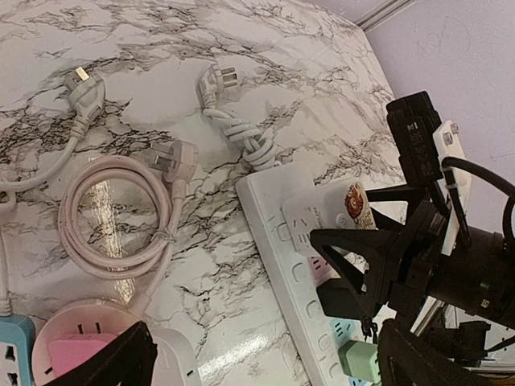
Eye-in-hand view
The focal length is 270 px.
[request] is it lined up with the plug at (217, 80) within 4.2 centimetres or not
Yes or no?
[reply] no
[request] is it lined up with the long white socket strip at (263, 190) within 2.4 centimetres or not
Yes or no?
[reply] yes
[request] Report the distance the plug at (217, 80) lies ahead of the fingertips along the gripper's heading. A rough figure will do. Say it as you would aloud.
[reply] twenty-three centimetres
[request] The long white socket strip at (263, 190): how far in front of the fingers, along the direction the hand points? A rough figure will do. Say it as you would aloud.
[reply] seventeen centimetres
